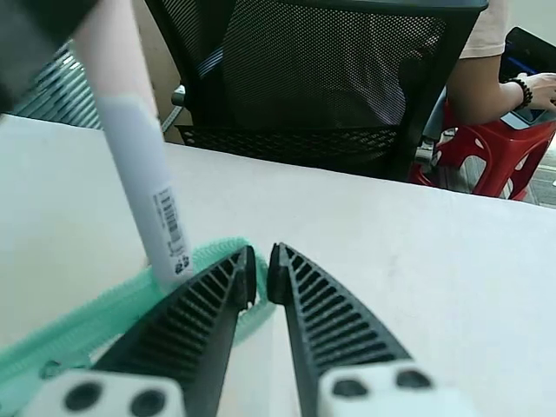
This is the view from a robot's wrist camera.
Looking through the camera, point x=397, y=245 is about 15.0 inches away.
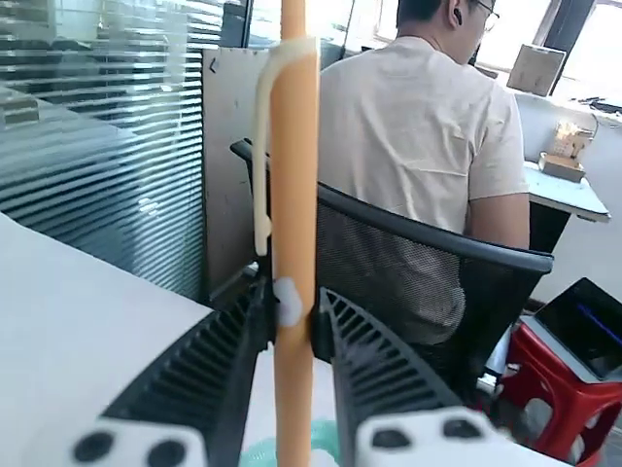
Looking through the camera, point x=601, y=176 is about 84.0 inches away.
